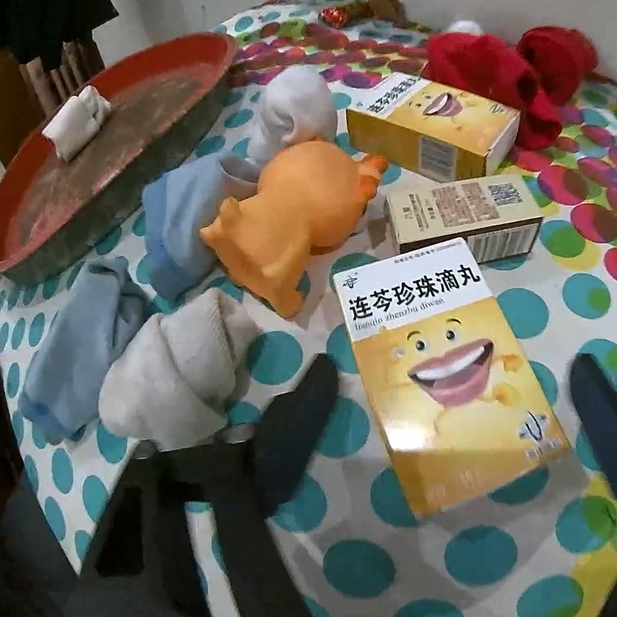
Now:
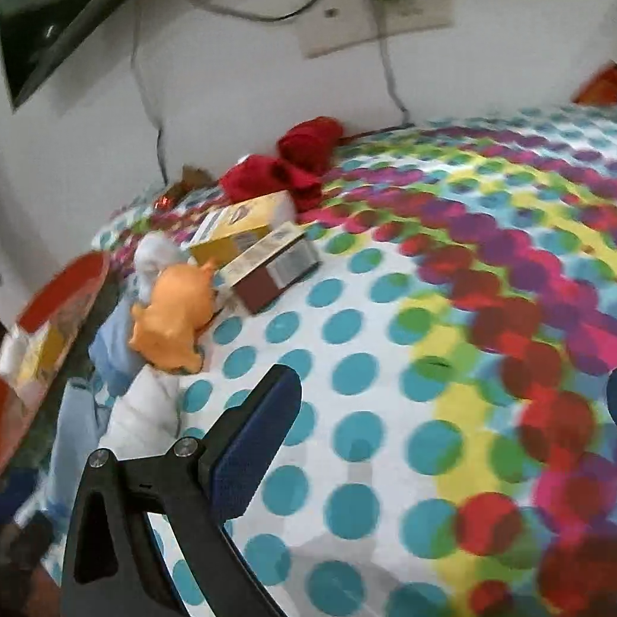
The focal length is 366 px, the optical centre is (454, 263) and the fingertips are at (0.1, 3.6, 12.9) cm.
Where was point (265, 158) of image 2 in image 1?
[510, 52]
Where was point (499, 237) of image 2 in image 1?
out of view
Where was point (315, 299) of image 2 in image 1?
[504, 311]
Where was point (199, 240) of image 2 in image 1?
[368, 108]
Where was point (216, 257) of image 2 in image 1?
[384, 152]
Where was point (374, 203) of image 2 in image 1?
[616, 203]
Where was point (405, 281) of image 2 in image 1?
out of view
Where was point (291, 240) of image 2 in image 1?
[518, 219]
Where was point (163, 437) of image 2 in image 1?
[204, 415]
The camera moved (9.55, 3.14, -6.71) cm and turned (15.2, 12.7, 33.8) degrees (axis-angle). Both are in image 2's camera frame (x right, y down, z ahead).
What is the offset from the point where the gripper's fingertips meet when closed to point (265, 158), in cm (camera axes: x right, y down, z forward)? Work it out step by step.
Same point in image 1: (510, 52)
Lens distortion: too large to triangulate
Depth by eye ~ 26.8 cm
Right of the camera ~ -15.8 cm
Down from the camera ~ -8.7 cm
Offset = (right, down, depth) - fingertips = (-15.8, -8.7, 26.8) - (0.1, 3.6, 12.9) = (-15.9, -12.3, 13.9) cm
Is that point where the fingertips would close? no
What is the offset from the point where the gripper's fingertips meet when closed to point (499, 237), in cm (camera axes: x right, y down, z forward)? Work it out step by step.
Same point in image 1: out of view, so can't triangulate
Depth by eye ~ 22.9 cm
Right of the camera = (x - centre x) * depth / focal length = (499 - 454) * 22.9 / 366 = 2.8 cm
Down from the camera = (y - centre y) * depth / focal length = (237 - 263) * 22.9 / 366 = -1.6 cm
Offset = (right, down, depth) - fingertips = (2.8, -1.6, 22.9) - (0.1, 3.6, 12.9) = (2.7, -5.2, 10.0) cm
Is that point where the fingertips would close? no
